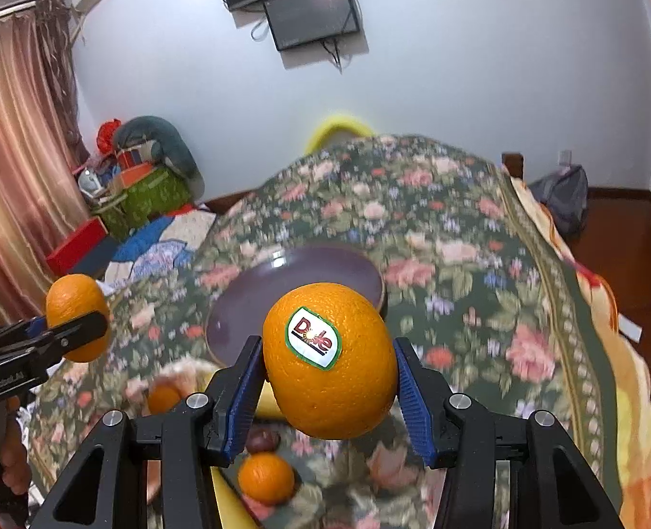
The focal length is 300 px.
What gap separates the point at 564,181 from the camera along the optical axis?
39.13 inches

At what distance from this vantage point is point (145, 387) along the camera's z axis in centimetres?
25.6

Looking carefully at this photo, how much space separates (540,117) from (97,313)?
5.724 feet

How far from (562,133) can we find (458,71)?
2.205 feet

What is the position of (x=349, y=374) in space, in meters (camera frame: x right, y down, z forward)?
(0.008, 0.035, 0.091)

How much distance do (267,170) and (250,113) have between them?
0.342 meters

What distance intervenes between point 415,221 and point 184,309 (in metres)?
0.337

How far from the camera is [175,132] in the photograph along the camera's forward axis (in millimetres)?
1436

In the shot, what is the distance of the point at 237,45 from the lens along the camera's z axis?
1155 mm

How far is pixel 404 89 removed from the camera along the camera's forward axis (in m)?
1.195

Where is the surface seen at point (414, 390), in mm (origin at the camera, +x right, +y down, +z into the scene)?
(27, 38, 82)

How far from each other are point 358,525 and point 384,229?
1.193 feet

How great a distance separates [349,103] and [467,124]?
0.592 metres

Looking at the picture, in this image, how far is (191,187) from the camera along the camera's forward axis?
172.9cm

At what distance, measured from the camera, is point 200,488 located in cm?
4.5

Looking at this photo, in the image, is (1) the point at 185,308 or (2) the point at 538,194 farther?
(2) the point at 538,194

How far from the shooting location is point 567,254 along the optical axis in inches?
15.78

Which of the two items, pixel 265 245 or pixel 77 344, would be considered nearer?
pixel 77 344

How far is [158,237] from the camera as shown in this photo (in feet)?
3.233

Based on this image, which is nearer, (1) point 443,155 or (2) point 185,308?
(2) point 185,308

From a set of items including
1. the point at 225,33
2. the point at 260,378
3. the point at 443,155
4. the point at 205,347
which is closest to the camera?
the point at 260,378

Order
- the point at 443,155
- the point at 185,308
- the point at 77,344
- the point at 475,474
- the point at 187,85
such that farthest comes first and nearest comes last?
the point at 187,85 > the point at 443,155 > the point at 185,308 > the point at 77,344 > the point at 475,474

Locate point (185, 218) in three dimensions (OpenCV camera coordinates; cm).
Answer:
(-52.5, -17.4, 102.5)
